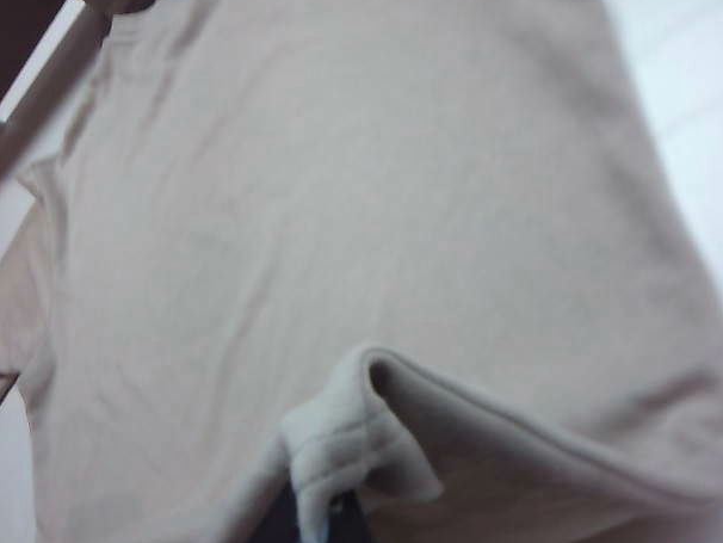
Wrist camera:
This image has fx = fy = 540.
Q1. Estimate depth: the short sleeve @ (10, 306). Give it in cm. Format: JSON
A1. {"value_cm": 63.6}

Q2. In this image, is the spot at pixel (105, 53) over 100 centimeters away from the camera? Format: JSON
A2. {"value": false}

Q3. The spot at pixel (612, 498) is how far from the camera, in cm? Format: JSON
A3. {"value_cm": 16.6}

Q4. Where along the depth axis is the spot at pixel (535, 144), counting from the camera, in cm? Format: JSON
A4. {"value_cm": 20.9}

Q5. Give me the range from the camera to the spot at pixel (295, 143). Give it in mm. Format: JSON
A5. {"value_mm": 313}

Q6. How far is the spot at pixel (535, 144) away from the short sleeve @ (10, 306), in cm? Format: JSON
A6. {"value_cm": 64.4}

